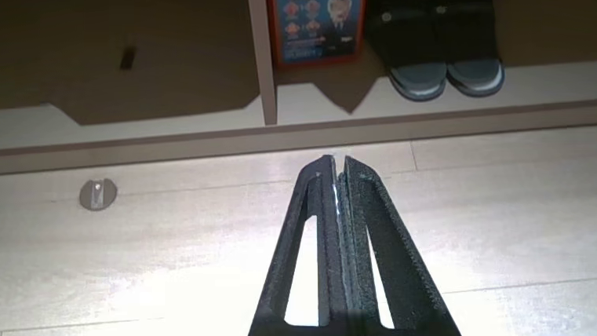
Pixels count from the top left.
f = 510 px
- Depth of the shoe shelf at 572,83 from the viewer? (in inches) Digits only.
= 31.1
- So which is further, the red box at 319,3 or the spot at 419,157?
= spot at 419,157
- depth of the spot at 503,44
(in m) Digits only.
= 0.829
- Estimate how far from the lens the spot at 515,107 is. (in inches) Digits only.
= 30.5
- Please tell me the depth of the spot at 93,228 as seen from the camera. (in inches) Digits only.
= 30.1
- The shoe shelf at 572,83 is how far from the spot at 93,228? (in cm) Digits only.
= 76.3
